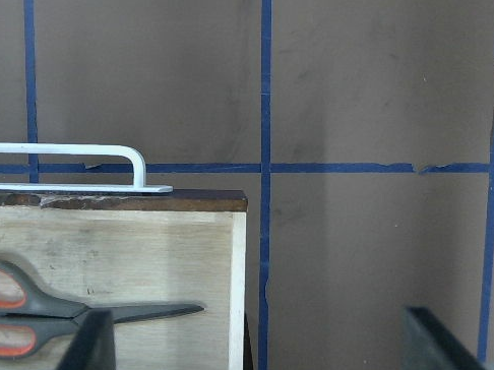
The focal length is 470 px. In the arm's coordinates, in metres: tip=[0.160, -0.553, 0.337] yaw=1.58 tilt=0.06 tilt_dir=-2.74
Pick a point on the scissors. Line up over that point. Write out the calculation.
Scissors: at (44, 313)
Spot straight below the gripper: (242, 219)
Error right in the image ≈ -0.160 m
Error up in the image ≈ -0.085 m
Image right, in the arm's axes = (cos(yaw), sin(yaw)) = (cos(1.58), sin(1.58)) = (-0.009, 1.000)
Image up, in the arm's axes = (-sin(yaw), cos(yaw)) = (-1.000, -0.009)
Move = error right × image right + error up × image up = -0.160 × (-0.009, 1.000) + (-0.085) × (-1.000, -0.009) = (0.086, -0.159) m
New position = tip + move = (0.160, -0.553) + (0.086, -0.159) = (0.246, -0.712) m
Length of the move = √(0.086² + (-0.159)²) = 0.181 m
Lined up already (within 0.02 m)? 0.181 ≥ 0.02, so no
